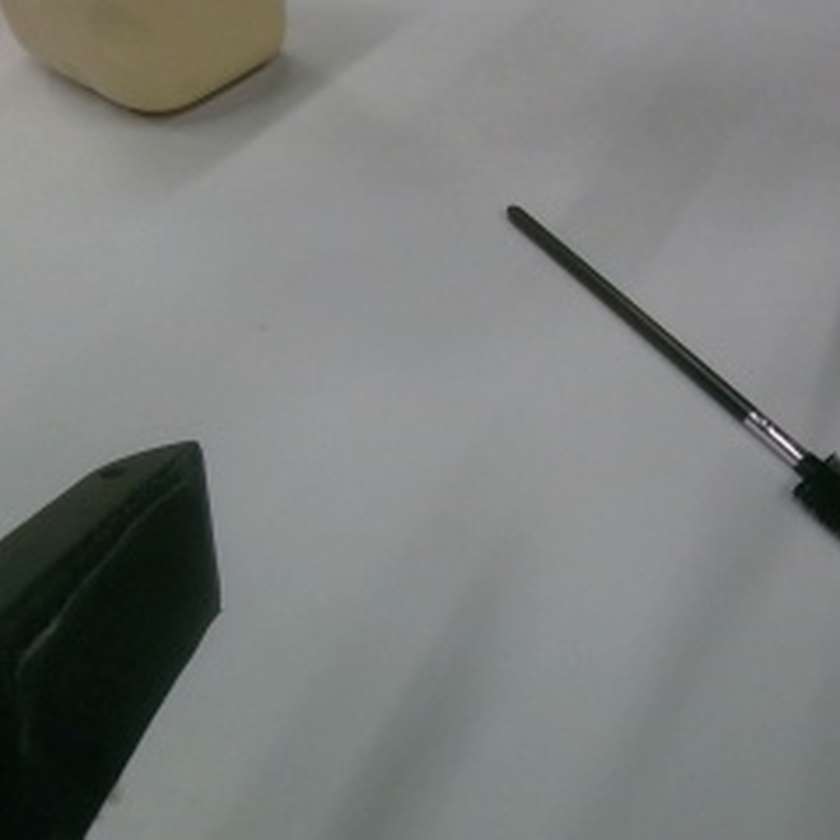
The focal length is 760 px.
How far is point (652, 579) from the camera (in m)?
0.20
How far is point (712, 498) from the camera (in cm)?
21.6
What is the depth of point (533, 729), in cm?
17.2
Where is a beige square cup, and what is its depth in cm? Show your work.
Pixel: (159, 54)
Opposite edges: (36, 56), (271, 56)
Span in the image = 271 - 36 = 235 px
Actual span: about 8.4 cm
Distance from the camera = focal length * actual span / span in the image = 760 * 8.4 / 235 = 27.2 cm
